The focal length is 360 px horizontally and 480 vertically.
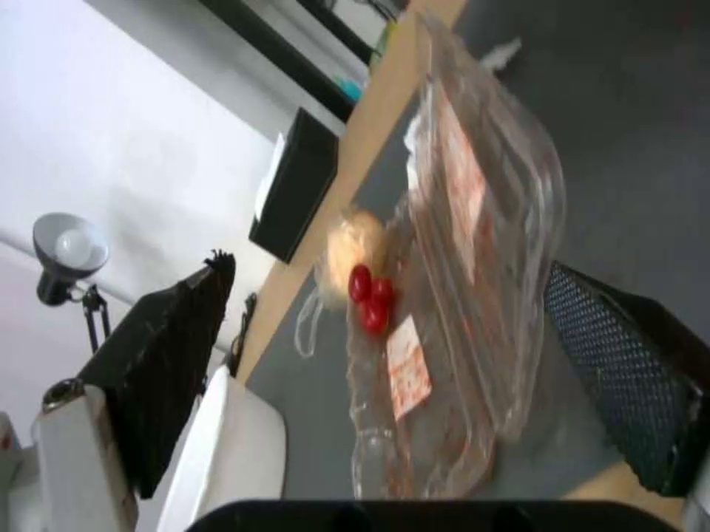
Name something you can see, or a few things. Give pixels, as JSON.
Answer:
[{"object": "clear tray", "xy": [473, 243]}]

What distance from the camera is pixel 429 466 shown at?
22.5 cm

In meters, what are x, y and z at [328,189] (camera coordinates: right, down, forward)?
(-0.052, -0.110, 0.709)

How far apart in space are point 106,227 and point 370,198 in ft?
2.55

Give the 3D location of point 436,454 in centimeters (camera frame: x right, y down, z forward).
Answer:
(5.0, 8.9, 22.3)

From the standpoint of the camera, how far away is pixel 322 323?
0.47 metres

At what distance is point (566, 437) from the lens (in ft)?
0.55

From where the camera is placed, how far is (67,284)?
0.76 m

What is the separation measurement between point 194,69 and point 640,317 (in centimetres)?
86.2

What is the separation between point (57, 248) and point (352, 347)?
0.73 m

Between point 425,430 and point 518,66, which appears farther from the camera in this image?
point 518,66

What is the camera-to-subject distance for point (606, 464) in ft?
0.49

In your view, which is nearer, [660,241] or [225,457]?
[660,241]

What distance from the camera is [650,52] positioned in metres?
0.19

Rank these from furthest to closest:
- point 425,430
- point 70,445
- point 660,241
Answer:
point 425,430 → point 660,241 → point 70,445

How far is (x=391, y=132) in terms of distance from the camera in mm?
490

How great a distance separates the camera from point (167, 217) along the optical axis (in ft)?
2.96

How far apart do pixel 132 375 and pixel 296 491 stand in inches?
13.52
